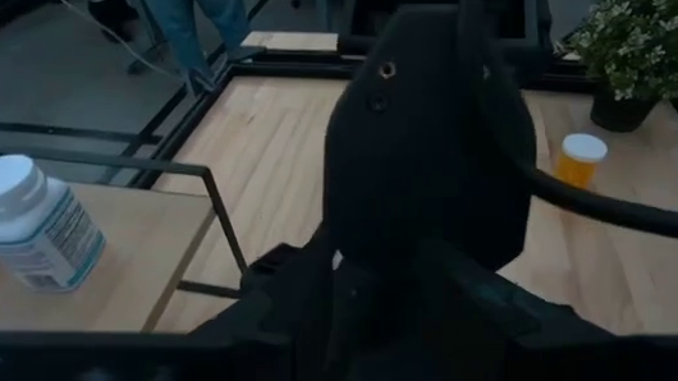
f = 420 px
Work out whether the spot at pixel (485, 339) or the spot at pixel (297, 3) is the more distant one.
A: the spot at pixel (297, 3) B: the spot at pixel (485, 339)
A
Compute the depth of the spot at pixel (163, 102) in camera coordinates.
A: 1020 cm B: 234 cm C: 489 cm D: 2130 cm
B
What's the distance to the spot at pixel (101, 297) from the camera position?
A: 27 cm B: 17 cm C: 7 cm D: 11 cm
A
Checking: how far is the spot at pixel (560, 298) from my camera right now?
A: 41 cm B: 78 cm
A
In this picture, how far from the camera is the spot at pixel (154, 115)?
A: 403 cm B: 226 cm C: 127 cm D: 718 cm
B
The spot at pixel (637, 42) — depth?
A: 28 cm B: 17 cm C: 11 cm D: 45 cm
D
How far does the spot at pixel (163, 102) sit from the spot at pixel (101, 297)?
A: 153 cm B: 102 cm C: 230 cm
C
